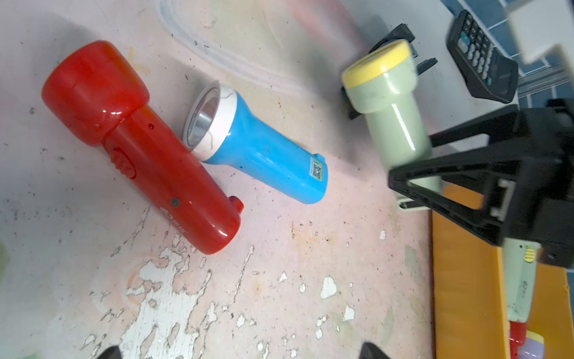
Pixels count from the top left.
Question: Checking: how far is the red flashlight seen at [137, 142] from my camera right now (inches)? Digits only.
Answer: 5.2

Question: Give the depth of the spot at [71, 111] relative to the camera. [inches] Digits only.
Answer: 4.6

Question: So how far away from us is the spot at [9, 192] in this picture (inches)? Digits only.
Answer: 4.6

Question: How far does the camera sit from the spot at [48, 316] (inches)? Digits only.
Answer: 4.7

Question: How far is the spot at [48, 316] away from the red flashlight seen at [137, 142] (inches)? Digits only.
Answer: 3.8

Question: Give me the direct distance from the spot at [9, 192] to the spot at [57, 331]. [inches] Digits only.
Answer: 2.9

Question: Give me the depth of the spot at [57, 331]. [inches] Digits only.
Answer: 4.8

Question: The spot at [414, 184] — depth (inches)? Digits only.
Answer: 9.5

